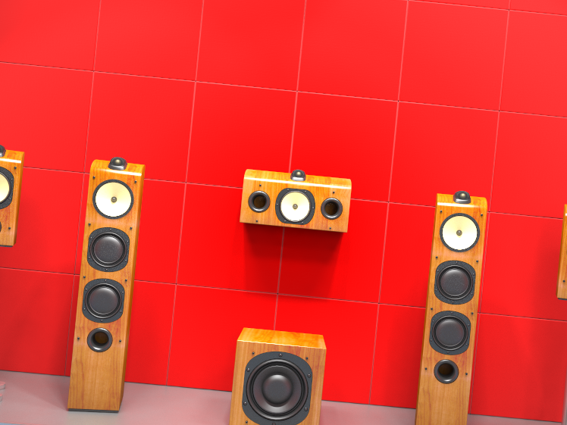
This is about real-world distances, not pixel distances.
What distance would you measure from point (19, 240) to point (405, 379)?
201 centimetres

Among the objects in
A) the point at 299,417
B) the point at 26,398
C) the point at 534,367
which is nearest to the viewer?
the point at 299,417

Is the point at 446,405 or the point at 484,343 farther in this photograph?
the point at 484,343

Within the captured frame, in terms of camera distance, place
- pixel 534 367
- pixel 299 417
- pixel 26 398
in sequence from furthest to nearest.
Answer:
pixel 534 367 > pixel 26 398 > pixel 299 417

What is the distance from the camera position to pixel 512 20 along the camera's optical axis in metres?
3.30

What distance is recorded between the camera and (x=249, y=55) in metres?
3.32

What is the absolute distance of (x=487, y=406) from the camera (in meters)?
3.25

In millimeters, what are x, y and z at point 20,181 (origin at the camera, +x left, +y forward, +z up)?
(1127, 2923, 133)

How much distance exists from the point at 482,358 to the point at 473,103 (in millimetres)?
1257

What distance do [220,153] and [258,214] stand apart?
1.42 feet

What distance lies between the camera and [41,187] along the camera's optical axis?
10.9 feet

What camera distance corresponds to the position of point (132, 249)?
9.09 ft

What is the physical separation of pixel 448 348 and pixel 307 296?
79 cm

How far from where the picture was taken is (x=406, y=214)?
3.29 meters

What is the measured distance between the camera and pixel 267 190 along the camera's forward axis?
3.07 metres

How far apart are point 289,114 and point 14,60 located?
1.37 m

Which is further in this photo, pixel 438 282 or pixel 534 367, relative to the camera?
pixel 534 367

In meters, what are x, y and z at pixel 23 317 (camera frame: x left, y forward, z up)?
(1.27, 3.31, -0.52)

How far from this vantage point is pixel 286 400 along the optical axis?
8.78 feet

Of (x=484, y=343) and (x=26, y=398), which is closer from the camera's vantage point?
(x=26, y=398)

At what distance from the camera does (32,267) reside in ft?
10.9

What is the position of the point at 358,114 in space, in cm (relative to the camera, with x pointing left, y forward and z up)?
(-37, 330, 48)

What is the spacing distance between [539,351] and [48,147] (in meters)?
2.61
